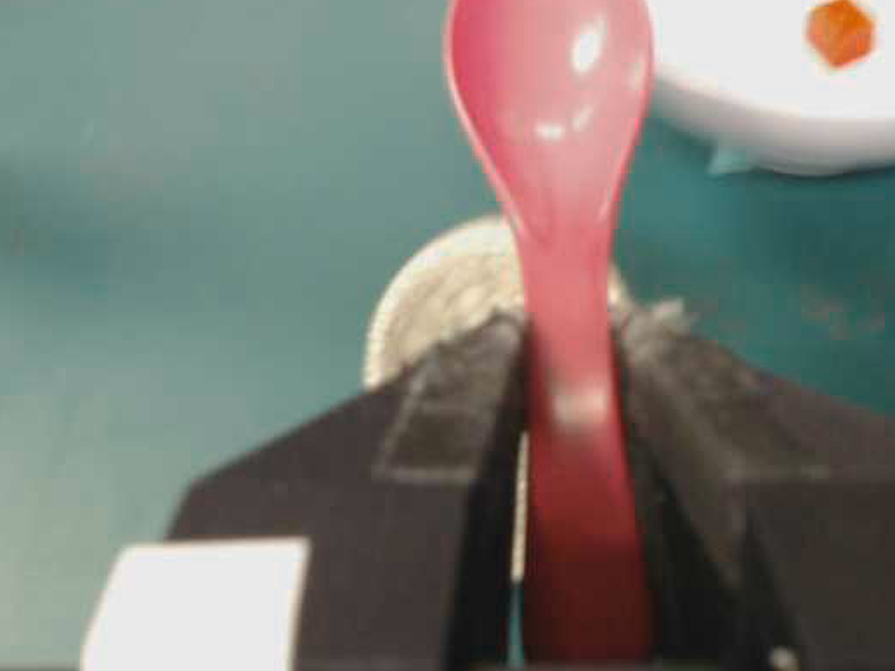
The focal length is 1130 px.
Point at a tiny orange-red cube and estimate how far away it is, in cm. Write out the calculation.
Pixel: (842, 32)
Edge pixels: (820, 6), (862, 56)
Size in the image = √((862 − 820)² + (56 − 6)²) = 65 px
True size ≈ 1.9 cm
Distance = focal length × true size ÷ size in the image = 1130 × 1.9 ÷ 65 = 33.0 cm
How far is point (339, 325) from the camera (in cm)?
30.4
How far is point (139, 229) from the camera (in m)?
0.329
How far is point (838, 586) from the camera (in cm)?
7.5
